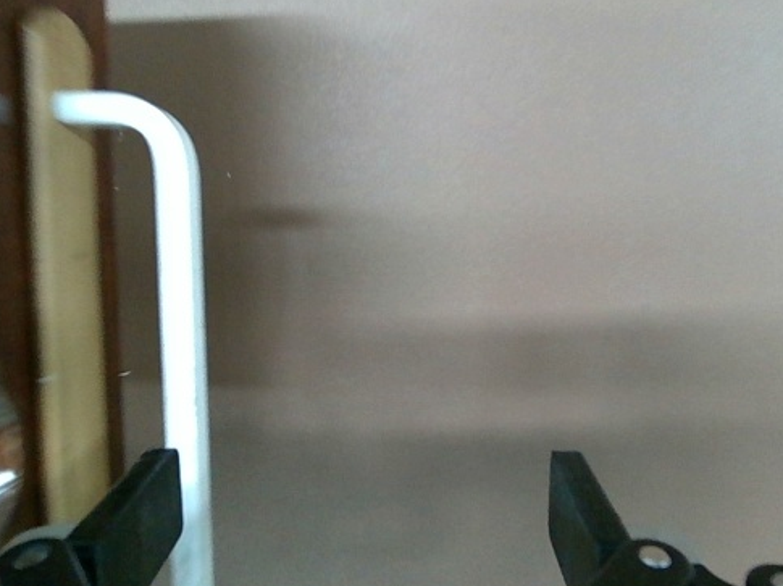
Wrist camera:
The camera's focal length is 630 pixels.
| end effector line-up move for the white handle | 7 cm to the left, 9 cm up |
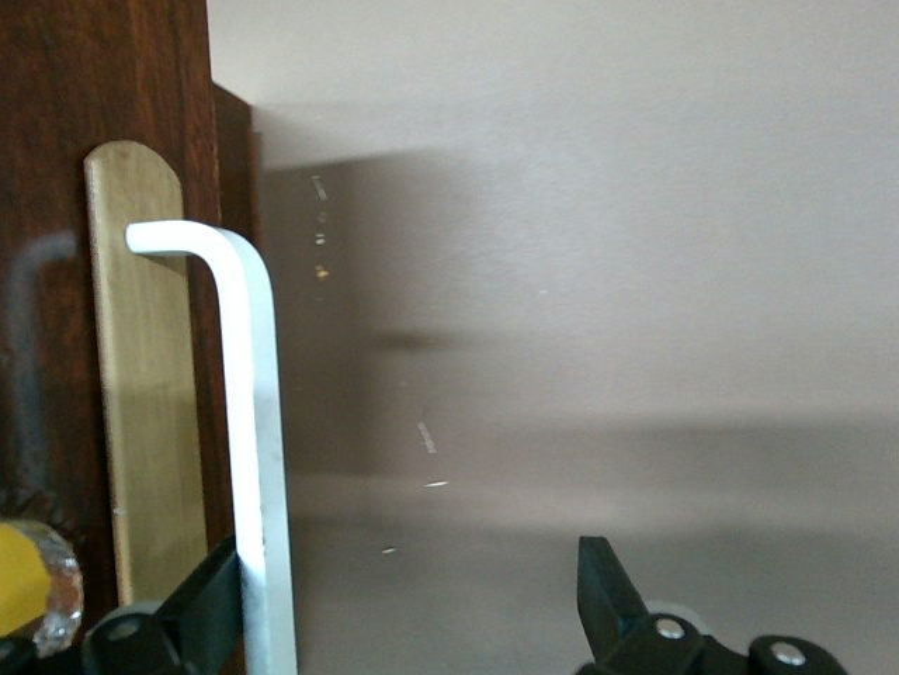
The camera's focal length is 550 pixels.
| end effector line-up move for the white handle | 4 cm to the left, 8 cm up |
